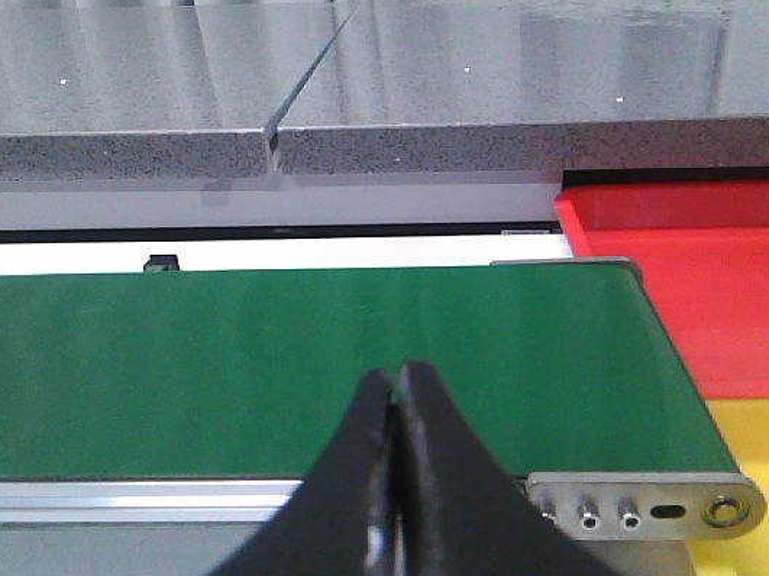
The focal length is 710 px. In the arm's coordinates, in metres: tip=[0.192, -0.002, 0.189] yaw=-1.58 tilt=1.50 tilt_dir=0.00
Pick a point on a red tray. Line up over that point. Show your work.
Red tray: at (723, 278)
Where the gripper would land: below the picture
Gap right in the picture: about 0.210 m
Gap up in the picture: about 0.341 m
Picture right, in the arm's axes = (cos(yaw), sin(yaw)) = (cos(-1.58), sin(-1.58)) = (-0.009, -1.000)
Picture up, in the arm's axes = (-sin(yaw), cos(yaw)) = (1.000, -0.009)
Move = gap right * picture right + gap up * picture up = 0.210 * (-0.009, -1.000) + 0.341 * (1.000, -0.009) = (0.339, -0.213) m
Target = tip + move = (0.192, -0.002) + (0.339, -0.213) = (0.531, -0.215) m
Length of the move = sqrt(0.339^2 + (-0.213)^2) = 0.400 m
Lined up before the move (within 0.02 m)? 0.400 >= 0.02, so no
